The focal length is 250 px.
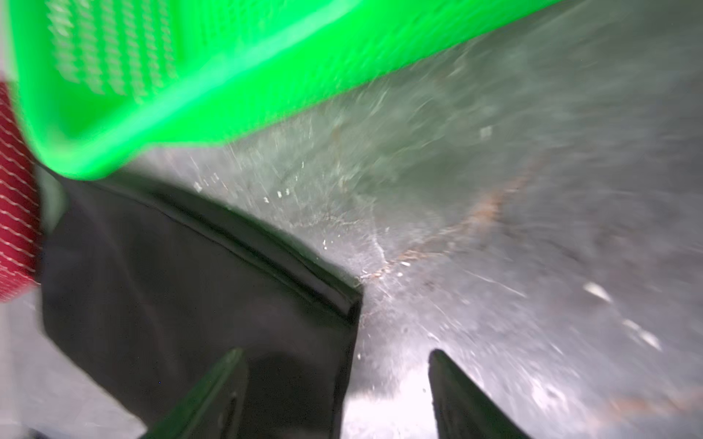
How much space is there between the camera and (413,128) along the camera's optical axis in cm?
14.5

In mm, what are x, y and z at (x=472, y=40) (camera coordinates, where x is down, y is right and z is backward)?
(-89, 71, -130)

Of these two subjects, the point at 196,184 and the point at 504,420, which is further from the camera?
the point at 196,184

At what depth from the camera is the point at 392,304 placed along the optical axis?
0.15 metres

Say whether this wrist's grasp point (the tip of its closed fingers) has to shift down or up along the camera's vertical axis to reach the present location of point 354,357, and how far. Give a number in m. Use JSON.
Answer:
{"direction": "down", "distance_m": 0.036}

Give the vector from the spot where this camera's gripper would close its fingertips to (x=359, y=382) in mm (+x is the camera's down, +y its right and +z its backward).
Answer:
(51, 13, -70)

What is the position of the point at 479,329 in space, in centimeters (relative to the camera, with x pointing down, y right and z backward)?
(5.6, 7.7, -13.4)

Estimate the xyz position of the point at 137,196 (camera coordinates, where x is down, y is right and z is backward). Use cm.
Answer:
(-2.2, -20.5, -25.1)

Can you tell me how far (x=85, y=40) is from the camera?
0.531 ft

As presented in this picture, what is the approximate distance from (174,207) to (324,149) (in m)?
0.16

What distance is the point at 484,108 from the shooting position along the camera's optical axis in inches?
5.09

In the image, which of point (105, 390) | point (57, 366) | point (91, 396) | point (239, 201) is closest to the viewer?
point (239, 201)

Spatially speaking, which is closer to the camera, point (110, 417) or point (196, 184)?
point (196, 184)

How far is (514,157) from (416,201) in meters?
0.05

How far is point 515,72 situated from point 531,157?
1.60 inches

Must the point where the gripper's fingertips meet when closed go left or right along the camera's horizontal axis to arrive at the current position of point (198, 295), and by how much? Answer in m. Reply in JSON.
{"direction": "left", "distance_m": 0.129}

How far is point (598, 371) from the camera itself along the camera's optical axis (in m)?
0.11

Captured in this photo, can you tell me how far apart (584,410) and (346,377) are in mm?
124

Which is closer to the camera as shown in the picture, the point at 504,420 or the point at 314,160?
the point at 504,420

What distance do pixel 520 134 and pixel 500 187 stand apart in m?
0.03

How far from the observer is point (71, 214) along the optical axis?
0.30m

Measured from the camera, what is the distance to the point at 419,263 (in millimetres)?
146

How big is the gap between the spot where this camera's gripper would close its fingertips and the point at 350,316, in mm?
72

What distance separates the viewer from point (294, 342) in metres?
0.19

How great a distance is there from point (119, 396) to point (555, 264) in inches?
16.68

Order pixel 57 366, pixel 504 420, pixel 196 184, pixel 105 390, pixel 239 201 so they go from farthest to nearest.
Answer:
pixel 57 366 → pixel 105 390 → pixel 196 184 → pixel 239 201 → pixel 504 420

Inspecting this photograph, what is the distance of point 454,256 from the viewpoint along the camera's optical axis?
0.453 ft
